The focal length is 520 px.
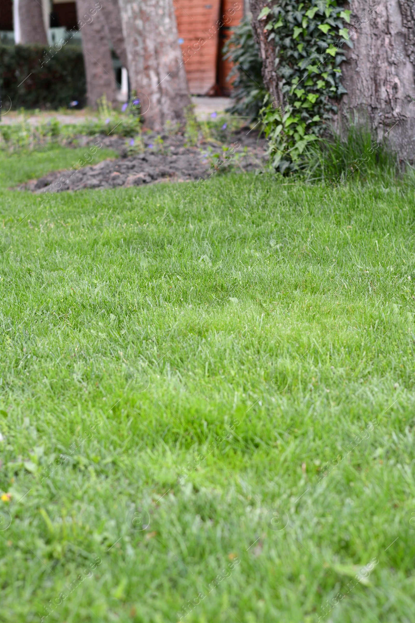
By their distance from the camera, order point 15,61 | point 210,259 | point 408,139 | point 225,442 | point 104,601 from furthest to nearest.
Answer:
1. point 15,61
2. point 408,139
3. point 210,259
4. point 225,442
5. point 104,601

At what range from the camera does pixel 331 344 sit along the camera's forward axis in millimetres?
2711

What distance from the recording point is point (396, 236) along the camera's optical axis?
155 inches

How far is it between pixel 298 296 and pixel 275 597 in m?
2.01

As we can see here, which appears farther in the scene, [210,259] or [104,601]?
[210,259]

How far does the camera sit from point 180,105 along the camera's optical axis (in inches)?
335

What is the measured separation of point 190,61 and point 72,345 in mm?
15362

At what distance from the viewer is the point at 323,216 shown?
4.42 metres

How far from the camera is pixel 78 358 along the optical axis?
2754 millimetres

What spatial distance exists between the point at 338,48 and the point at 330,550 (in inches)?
189

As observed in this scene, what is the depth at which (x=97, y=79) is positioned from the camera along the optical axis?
13.4 metres

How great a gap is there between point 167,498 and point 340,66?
466 centimetres

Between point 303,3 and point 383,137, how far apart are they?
155 centimetres

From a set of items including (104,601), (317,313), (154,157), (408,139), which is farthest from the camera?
(154,157)

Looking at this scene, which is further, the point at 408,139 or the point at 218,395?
the point at 408,139

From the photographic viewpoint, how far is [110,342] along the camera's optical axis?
2896 millimetres

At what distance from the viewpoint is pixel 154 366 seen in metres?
2.63

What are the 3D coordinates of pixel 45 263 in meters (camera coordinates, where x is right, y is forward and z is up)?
(-1.24, 3.95, 0.37)

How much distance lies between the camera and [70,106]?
16094 millimetres

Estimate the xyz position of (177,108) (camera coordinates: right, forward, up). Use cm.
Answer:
(-49, 848, 333)

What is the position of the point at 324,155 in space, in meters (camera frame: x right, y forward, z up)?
(1.17, 5.17, 1.57)

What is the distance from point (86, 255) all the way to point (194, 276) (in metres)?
0.98
